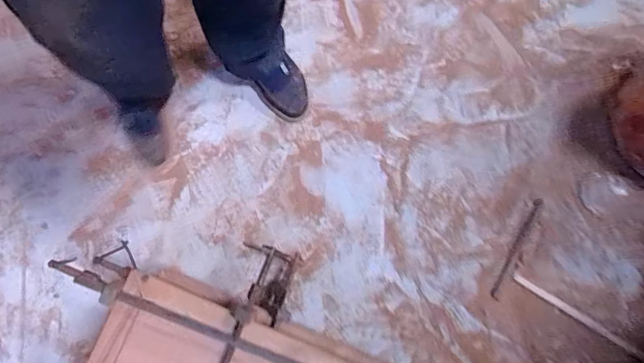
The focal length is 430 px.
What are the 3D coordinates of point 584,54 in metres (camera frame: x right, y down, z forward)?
(0.561, -0.276, 1.001)

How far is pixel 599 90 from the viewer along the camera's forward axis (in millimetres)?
998

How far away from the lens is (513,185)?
94.8cm

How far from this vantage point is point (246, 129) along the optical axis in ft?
3.053

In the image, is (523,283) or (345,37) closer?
(523,283)

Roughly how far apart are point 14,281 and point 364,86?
85.3 cm

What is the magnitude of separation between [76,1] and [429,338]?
0.804m

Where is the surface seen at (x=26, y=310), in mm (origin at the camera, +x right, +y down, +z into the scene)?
(-601, 262, 809)

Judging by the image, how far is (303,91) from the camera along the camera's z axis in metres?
0.931

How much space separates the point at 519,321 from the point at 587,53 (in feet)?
1.933

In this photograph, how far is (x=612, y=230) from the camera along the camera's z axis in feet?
3.069

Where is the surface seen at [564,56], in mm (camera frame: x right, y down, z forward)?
(519, -274, 1001)

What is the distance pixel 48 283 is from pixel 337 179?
2.086 feet

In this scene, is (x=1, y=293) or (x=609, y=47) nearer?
(x=1, y=293)

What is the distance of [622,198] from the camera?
3.092 ft

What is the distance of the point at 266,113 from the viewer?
3.095 feet

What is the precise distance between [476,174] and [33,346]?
3.167ft

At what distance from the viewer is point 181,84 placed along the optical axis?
0.959m

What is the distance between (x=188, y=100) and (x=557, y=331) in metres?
0.881

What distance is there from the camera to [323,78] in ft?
3.191
